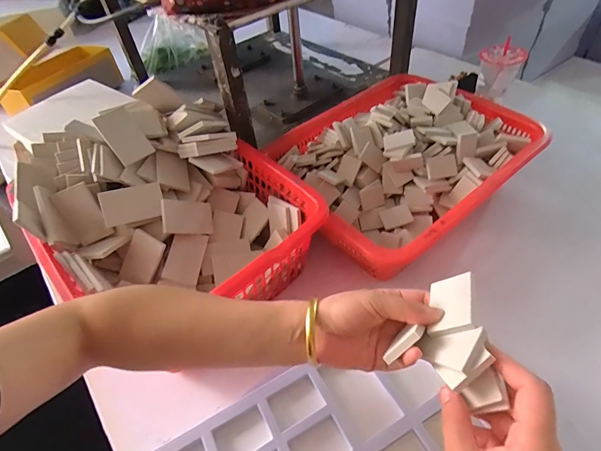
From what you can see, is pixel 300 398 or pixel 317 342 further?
pixel 300 398

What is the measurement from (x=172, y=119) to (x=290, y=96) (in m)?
0.364

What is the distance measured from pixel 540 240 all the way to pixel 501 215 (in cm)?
8.2

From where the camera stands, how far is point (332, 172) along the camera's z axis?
71.1 centimetres

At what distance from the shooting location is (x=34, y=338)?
0.290m

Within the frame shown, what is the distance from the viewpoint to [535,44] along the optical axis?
1340mm

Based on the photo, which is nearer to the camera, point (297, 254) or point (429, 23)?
point (297, 254)

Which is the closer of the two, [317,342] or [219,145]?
[317,342]

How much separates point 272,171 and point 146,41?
2.458 ft

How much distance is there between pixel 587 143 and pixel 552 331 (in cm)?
52.5

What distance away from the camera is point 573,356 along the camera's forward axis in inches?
20.54

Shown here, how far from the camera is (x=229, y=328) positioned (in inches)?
12.76

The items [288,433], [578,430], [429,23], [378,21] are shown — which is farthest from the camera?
[378,21]

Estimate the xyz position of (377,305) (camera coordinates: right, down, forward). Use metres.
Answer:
(0.065, 0.068, 0.309)

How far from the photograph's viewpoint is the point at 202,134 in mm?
605

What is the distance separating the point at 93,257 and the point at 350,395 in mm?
407

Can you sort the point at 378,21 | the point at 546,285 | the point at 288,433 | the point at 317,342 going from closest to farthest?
1. the point at 317,342
2. the point at 288,433
3. the point at 546,285
4. the point at 378,21

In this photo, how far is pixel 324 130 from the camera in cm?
75.0

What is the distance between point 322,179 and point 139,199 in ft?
1.027

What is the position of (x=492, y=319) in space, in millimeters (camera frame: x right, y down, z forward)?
(308, 151, 586)

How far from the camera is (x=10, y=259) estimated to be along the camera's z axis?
1.271 meters

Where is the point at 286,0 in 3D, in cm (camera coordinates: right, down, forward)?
(-2.3, -36.6, 59.4)

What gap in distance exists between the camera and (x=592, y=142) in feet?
2.756
